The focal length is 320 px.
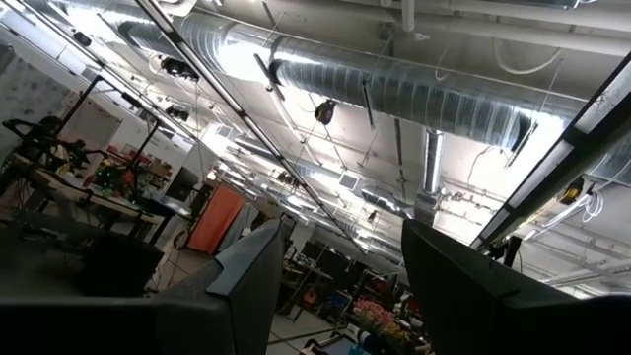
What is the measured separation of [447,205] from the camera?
4900mm

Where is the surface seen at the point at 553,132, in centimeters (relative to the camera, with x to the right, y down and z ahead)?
(161.3, -32.5, 216.1)

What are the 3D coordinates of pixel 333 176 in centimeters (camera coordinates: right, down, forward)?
(29.4, -7.5, 583.3)

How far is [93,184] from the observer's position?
3.21 meters

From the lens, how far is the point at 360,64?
263.8 centimetres

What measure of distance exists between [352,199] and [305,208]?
915 mm

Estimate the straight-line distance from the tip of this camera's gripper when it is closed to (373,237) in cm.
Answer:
589.3

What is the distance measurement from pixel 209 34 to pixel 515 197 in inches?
127.59

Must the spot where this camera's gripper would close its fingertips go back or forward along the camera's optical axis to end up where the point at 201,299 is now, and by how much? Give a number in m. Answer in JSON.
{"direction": "back", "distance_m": 0.052}

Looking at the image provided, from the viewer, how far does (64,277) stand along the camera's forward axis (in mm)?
2918

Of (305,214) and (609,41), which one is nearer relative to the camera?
(609,41)

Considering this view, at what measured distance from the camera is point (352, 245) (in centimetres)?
586.3

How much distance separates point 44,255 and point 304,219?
3.94 m

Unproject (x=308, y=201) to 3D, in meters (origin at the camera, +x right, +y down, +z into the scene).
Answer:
(-0.181, 0.410, 6.114)

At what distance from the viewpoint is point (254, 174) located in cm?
599.4

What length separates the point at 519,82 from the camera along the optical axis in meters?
2.35

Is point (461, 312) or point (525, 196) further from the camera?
point (525, 196)

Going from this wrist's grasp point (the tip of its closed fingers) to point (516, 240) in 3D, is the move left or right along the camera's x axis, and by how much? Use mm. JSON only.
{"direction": "right", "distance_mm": 1107}

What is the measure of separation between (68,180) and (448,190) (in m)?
4.56

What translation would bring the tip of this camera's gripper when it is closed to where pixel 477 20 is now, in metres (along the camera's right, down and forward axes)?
(1.014, -1.042, 1.914)

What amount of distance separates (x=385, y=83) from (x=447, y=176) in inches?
90.32

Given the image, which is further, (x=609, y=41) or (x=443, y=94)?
(x=443, y=94)

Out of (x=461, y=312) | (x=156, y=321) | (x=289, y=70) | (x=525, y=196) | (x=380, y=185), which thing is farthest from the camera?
(x=380, y=185)

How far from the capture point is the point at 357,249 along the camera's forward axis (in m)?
5.81

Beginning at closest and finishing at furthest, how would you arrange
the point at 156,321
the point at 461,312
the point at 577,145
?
the point at 156,321 < the point at 461,312 < the point at 577,145

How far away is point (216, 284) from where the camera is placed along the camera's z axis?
6.3cm

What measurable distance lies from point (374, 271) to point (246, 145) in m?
3.12
